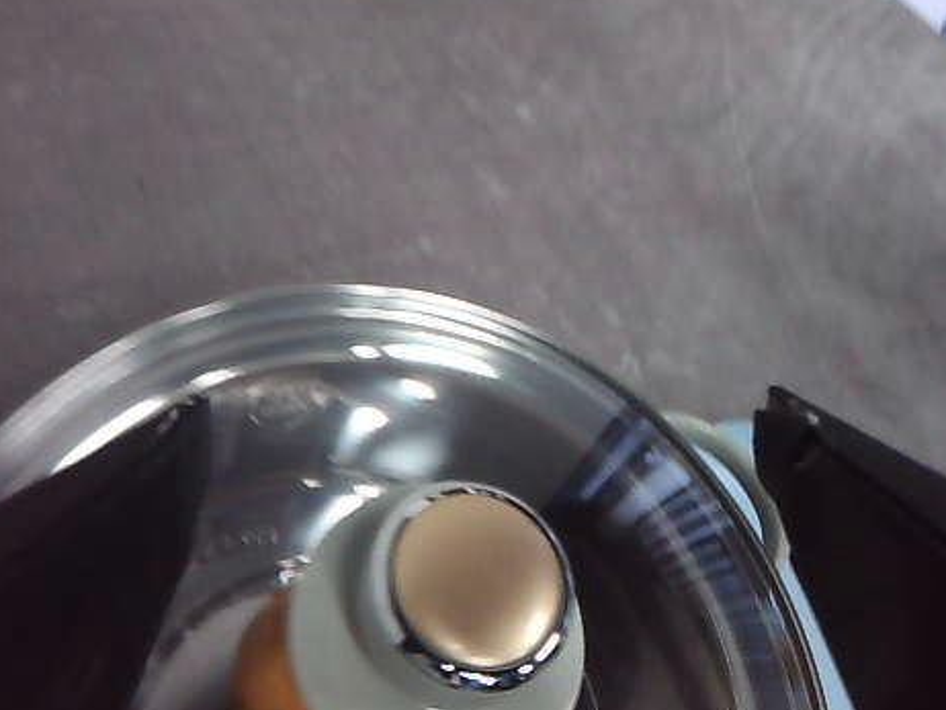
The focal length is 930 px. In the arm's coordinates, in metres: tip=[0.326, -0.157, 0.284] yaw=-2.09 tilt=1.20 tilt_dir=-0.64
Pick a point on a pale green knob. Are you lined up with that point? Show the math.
Pale green knob: at (471, 590)
Going straight down, the gripper lands at: (345, 705)
Error right in the image ≈ 0.022 m
Error up in the image ≈ 0.017 m
Image right, in the arm's axes = (cos(yaw), sin(yaw)) = (cos(-2.09), sin(-2.09)) = (-0.496, -0.868)
Image up, in the arm's axes = (-sin(yaw), cos(yaw)) = (0.868, -0.496)
Move = error right × image right + error up × image up = 0.022 × (-0.496, -0.868) + 0.017 × (0.868, -0.496) = (0.004, -0.028) m
Target = tip + move = (0.326, -0.157) + (0.004, -0.028) = (0.330, -0.185) m
Length of the move = √(0.004² + (-0.028)²) = 0.028 m
Lined up (within 0.02 m)? 0.028 ≥ 0.02, so no
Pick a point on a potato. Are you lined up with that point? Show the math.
Potato: at (261, 670)
Going straight down, the gripper lands at: (345, 705)
Error right in the image ≈ -0.014 m
Error up in the image ≈ 0.038 m
Image right, in the arm's axes = (cos(yaw), sin(yaw)) = (cos(-2.09), sin(-2.09)) = (-0.496, -0.868)
Image up, in the arm's axes = (-sin(yaw), cos(yaw)) = (0.868, -0.496)
Move = error right × image right + error up × image up = -0.014 × (-0.496, -0.868) + 0.038 × (0.868, -0.496) = (0.040, -0.007) m
Target = tip + move = (0.326, -0.157) + (0.040, -0.007) = (0.366, -0.164) m
Length of the move = √(0.040² + (-0.007)²) = 0.041 m
Lined up (within 0.02 m)? 0.041 ≥ 0.02, so no
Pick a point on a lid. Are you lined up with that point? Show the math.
Lid: at (371, 420)
Going straight down, the gripper lands at: (345, 705)
Error right in the image ≈ 0.009 m
Error up in the image ≈ 0.120 m
Image right, in the arm's axes = (cos(yaw), sin(yaw)) = (cos(-2.09), sin(-2.09)) = (-0.496, -0.868)
Image up, in the arm's axes = (-sin(yaw), cos(yaw)) = (0.868, -0.496)
Move = error right × image right + error up × image up = 0.009 × (-0.496, -0.868) + 0.120 × (0.868, -0.496) = (0.100, -0.067) m
Target = tip + move = (0.326, -0.157) + (0.100, -0.067) = (0.426, -0.224) m
Length of the move = √(0.100² + (-0.067)²) = 0.120 m
Lined up (within 0.02 m)? 0.120 ≥ 0.02, so no
